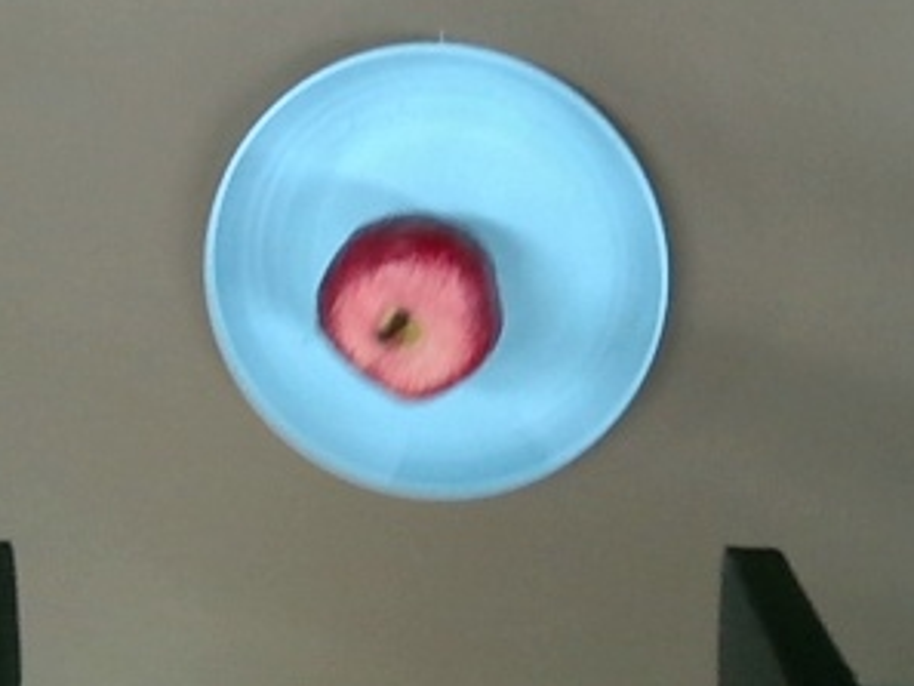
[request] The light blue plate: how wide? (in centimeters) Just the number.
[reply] 19.9
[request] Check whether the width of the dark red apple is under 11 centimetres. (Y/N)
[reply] Y.
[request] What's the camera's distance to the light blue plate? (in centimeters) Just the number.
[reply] 51.5
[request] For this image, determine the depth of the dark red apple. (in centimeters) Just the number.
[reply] 45.2
